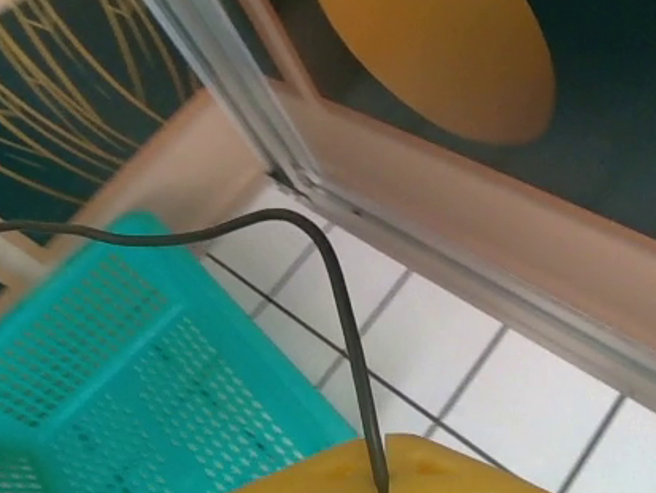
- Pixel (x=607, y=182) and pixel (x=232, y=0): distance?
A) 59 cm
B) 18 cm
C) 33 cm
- C
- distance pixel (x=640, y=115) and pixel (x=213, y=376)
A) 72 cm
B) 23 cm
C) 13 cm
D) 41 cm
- D
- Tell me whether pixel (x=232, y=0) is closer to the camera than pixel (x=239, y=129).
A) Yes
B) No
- A
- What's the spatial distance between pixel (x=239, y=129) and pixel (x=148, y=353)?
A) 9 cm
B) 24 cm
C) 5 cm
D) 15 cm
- B
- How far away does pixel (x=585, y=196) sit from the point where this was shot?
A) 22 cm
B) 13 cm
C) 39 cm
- C
